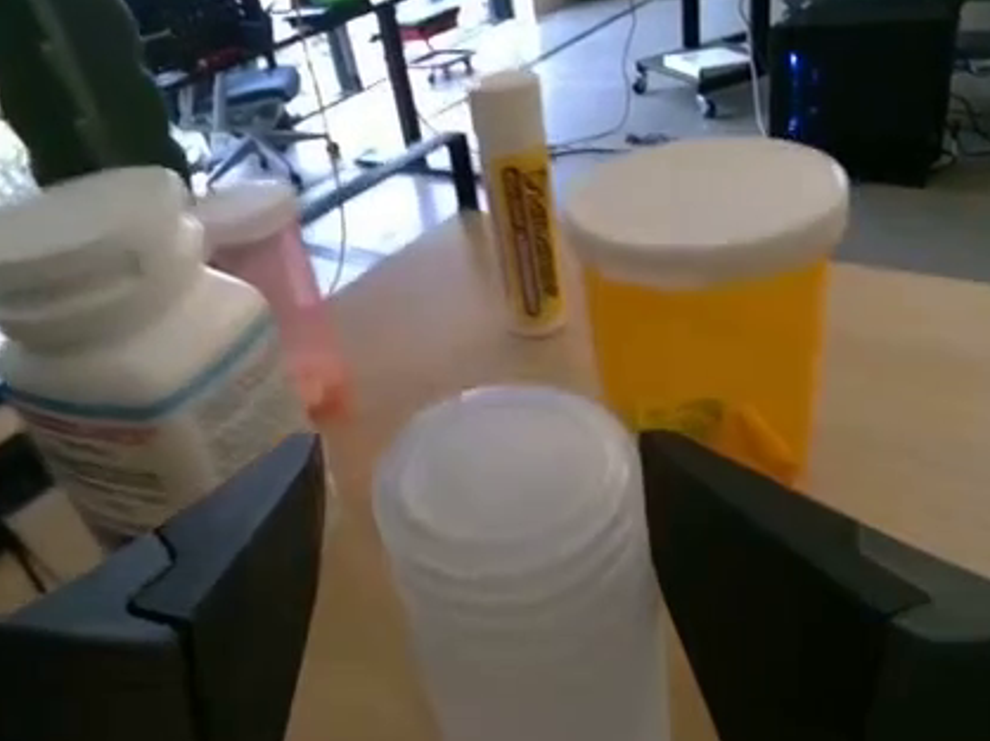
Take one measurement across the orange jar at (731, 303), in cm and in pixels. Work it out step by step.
Real size: about 4.0 cm
Edge pixels: (584, 279), (824, 319)
Size in pixels = sqrt((824 - 584)^2 + (319 - 279)^2) = 243 px
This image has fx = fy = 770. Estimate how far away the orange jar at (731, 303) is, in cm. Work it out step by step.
Distance from the camera = focal length * real size / size in pixels = 770 * 4.0 / 243 = 12.7 cm
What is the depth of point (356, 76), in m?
3.764
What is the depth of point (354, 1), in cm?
240.4
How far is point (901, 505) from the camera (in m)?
0.149
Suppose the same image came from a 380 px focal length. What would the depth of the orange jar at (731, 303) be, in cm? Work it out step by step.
Distance from the camera = focal length * real size / size in pixels = 380 * 4.0 / 243 = 6.3 cm
